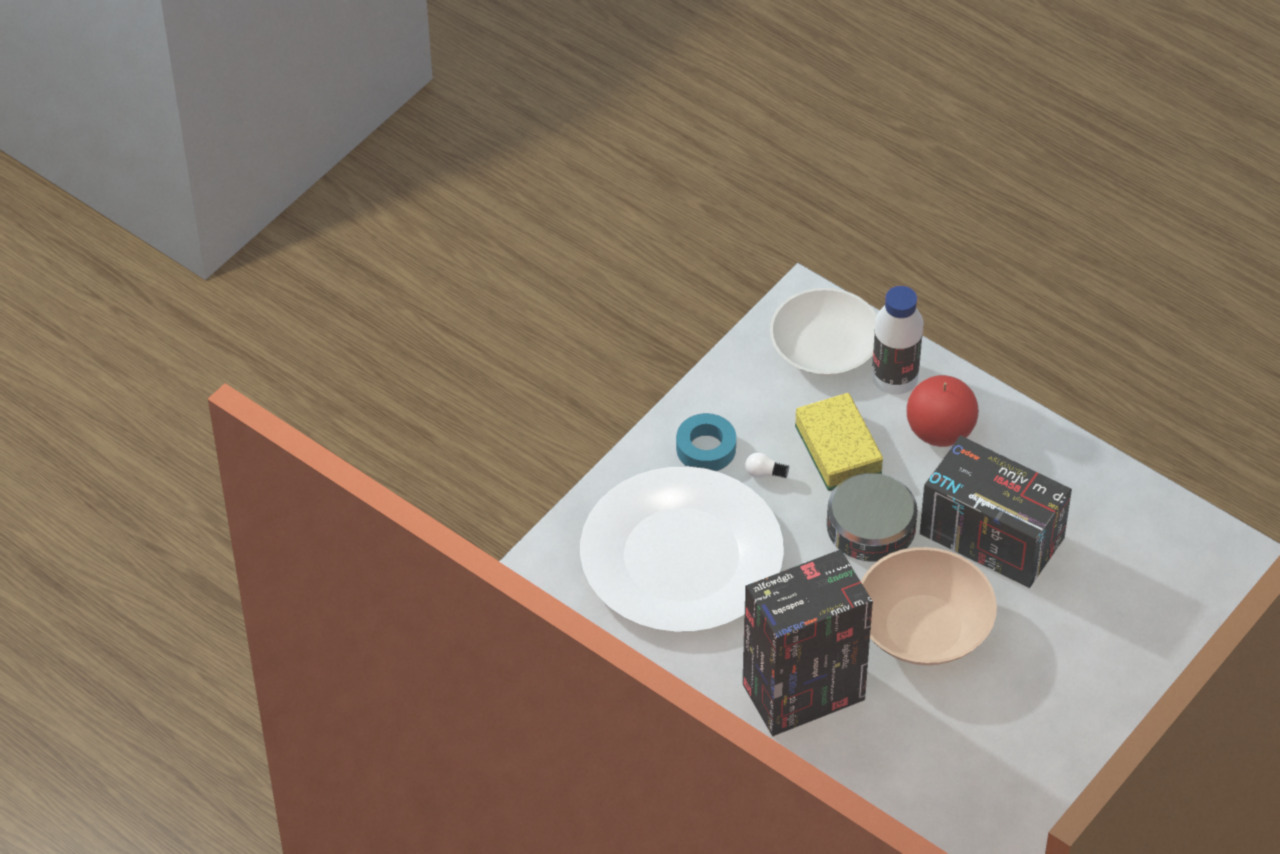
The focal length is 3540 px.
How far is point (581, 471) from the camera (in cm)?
451.7
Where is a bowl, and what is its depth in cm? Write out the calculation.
Location: (824, 330)
Opposite edges: (770, 325), (873, 335)
Size in pixels = sqrt((873 - 770)^2 + (335 - 325)^2) = 103 px
Actual size: about 10.3 cm
Depth = focal length * actual size / size in pixels = 3540 * 10.3 / 103 = 354.0 cm
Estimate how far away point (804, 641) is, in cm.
311.5
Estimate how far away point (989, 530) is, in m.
3.285
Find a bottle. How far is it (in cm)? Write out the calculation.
Location: (897, 342)
Opposite edges: (874, 338), (921, 342)
Size in pixels = sqrt((921 - 874)^2 + (342 - 338)^2) = 47 px
Actual size: about 4.6 cm
Depth = focal length * actual size / size in pixels = 3540 * 4.6 / 47 = 346.5 cm
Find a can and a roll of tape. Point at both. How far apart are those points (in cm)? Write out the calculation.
Can: pixel (871, 516), depth: about 332.5 cm
Roll of tape: pixel (706, 428), depth: about 342.0 cm
Offset in the image plane: about 17.4 cm
Depth offset = 342.0 - 332.5 = 9.5 cm
Total distance = sqrt(offset in the image plane^2 + depth offset^2) = sqrt(17.4^2 + 9.5^2) = 19.8 cm
